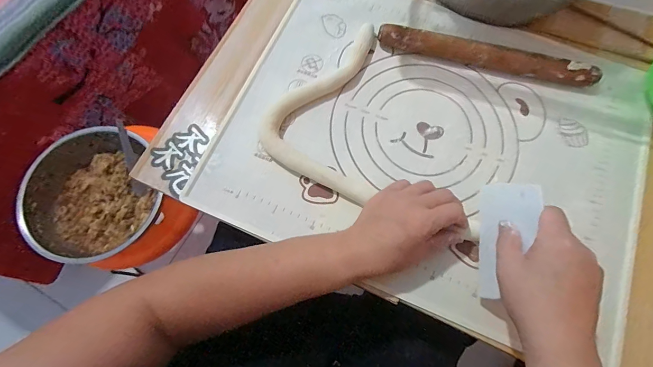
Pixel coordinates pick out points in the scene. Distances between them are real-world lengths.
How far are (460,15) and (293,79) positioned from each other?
25.2 centimetres

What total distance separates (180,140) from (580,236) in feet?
1.62

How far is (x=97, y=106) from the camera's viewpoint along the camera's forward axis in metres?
0.71

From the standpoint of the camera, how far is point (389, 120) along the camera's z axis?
0.42 meters

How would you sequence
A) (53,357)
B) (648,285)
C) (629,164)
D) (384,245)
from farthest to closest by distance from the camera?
(629,164)
(648,285)
(384,245)
(53,357)

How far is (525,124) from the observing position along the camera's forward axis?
1.400ft

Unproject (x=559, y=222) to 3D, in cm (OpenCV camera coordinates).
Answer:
(19.1, 3.2, 27.4)

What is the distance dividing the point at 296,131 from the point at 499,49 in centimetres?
28.2

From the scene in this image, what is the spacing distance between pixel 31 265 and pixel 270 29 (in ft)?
2.36

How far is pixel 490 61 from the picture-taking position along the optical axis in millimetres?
432

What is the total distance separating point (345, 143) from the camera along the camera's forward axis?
0.41m

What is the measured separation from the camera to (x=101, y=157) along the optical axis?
1.969 feet

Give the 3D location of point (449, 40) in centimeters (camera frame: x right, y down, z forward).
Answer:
(16.0, -18.5, 42.9)

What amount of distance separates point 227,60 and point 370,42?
0.652ft

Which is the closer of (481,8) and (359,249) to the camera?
(359,249)

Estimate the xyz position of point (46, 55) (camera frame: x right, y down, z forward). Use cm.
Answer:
(-50.3, -23.0, 58.5)

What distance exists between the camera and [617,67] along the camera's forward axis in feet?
1.44

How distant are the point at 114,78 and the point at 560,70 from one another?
82.6cm

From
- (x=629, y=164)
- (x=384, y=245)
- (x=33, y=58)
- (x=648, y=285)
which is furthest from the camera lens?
(x=33, y=58)

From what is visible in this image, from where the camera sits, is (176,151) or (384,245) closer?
(384,245)

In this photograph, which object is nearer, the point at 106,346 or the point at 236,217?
the point at 106,346

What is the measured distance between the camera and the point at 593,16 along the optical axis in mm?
489

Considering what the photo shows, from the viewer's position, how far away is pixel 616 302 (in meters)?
0.36
